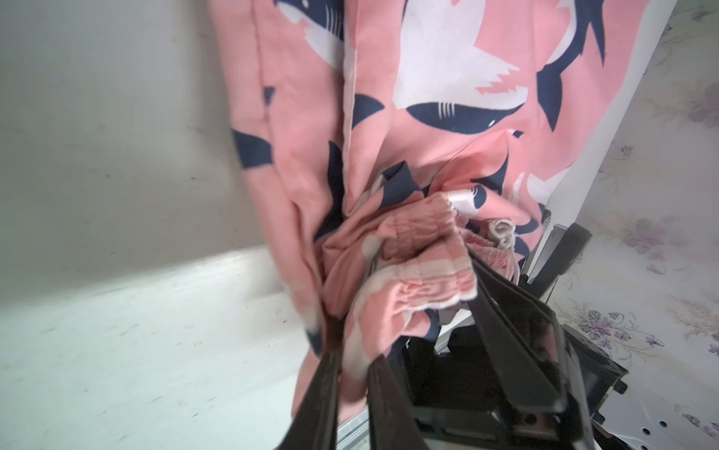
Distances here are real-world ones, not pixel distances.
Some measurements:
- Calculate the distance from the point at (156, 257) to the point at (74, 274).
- 0.022 m
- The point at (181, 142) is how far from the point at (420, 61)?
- 0.102 m
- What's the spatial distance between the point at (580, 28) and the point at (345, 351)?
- 0.243 m
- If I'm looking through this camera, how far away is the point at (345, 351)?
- 0.088 m
